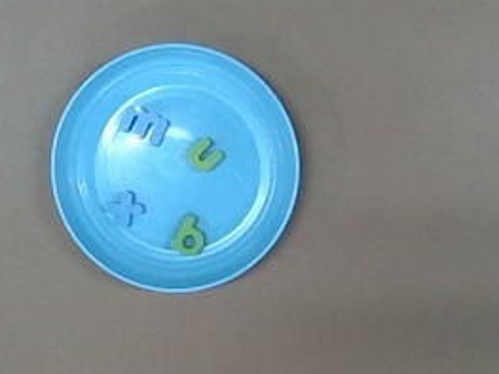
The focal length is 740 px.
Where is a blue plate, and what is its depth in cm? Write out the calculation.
Position in the image: (177, 166)
Edge pixels: (175, 44), (175, 291)
Size in pixels = 291 - 44 = 247 px
True size ≈ 19.9 cm
Depth = focal length × true size / size in pixels = 740 × 19.9 / 247 = 59.6 cm
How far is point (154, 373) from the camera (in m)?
0.632
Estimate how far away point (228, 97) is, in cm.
60.5
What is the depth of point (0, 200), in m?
0.617
